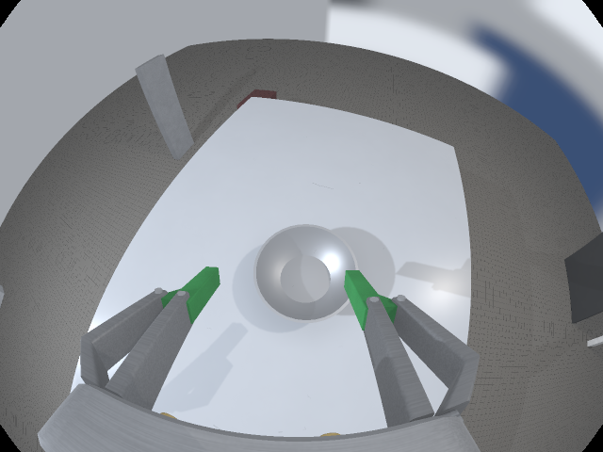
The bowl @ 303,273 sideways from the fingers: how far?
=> 0.02 m right
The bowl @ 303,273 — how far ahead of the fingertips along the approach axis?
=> 0.10 m
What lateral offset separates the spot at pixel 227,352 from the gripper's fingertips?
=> 0.07 m left
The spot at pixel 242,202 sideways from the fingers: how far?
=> 0.07 m left
